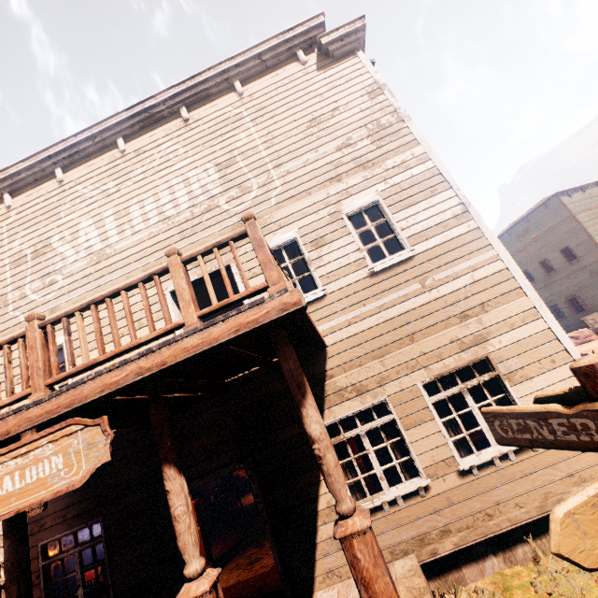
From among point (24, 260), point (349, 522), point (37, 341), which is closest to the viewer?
point (349, 522)

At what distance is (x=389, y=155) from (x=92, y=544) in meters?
10.2

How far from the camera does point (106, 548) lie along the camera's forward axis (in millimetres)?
5648

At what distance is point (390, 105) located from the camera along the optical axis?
735cm

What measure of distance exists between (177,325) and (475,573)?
19.7 feet

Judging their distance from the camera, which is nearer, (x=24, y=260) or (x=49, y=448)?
(x=49, y=448)

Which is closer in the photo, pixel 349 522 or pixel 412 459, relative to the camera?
pixel 349 522

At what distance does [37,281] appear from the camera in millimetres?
7707

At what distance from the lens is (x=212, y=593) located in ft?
9.50

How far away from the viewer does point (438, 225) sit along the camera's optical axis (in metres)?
6.31

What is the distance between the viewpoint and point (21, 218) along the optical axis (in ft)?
27.6

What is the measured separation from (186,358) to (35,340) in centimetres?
200

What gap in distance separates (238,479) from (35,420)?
14.8 meters

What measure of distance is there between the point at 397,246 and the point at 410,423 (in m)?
7.55

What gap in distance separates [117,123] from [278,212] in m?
5.66

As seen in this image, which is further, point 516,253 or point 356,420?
point 516,253

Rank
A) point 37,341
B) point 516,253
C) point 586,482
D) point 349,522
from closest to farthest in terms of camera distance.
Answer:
point 349,522
point 37,341
point 586,482
point 516,253

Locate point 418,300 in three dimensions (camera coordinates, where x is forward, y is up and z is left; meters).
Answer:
(5.96, -0.03, -2.38)

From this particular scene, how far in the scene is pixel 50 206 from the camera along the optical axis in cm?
836

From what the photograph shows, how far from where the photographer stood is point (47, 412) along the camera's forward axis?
10.0 ft

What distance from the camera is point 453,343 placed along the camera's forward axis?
5641mm

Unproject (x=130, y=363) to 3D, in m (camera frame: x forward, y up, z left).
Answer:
(3.05, -0.66, 1.72)

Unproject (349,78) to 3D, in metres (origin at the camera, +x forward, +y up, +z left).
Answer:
(7.80, 5.76, -1.33)
